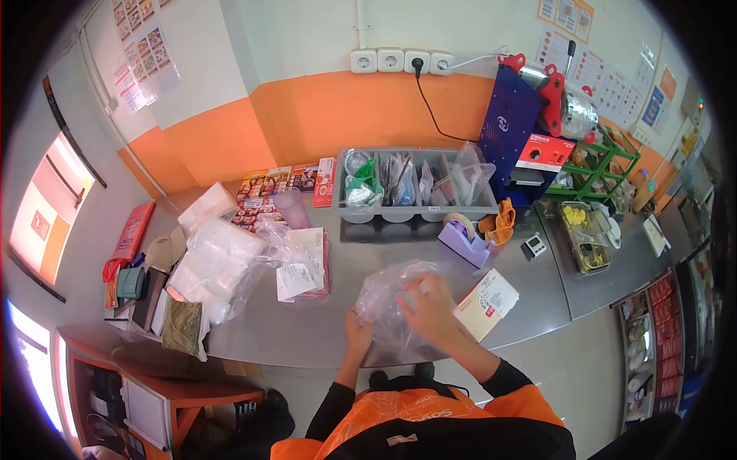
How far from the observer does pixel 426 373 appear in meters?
1.150

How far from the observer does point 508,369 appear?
1.109 feet

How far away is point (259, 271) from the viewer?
669 millimetres

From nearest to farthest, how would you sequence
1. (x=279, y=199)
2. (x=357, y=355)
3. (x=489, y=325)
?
1. (x=357, y=355)
2. (x=489, y=325)
3. (x=279, y=199)

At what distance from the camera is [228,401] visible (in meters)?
0.845

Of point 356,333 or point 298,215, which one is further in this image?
point 298,215

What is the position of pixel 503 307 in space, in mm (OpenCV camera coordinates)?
(343, 175, 515)

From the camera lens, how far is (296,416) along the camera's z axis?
1.100 metres

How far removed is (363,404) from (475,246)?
0.499 meters

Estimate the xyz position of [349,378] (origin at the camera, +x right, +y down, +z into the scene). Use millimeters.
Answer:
(-37, 282, 417)

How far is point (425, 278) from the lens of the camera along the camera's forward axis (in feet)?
1.266

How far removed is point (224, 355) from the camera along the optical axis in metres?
0.605

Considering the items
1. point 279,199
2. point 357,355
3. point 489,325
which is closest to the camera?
point 357,355

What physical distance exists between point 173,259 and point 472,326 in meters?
1.024

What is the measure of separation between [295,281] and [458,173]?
2.044ft

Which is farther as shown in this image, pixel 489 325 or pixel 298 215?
pixel 298 215

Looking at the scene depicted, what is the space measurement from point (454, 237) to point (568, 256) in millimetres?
530

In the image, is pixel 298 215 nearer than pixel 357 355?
No

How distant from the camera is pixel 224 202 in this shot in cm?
75.8

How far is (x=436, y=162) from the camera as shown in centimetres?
79.7

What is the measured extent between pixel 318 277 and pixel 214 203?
537mm

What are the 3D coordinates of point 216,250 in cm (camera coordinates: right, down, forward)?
(-50.9, 4.1, 67.8)

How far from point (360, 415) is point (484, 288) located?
1.378ft
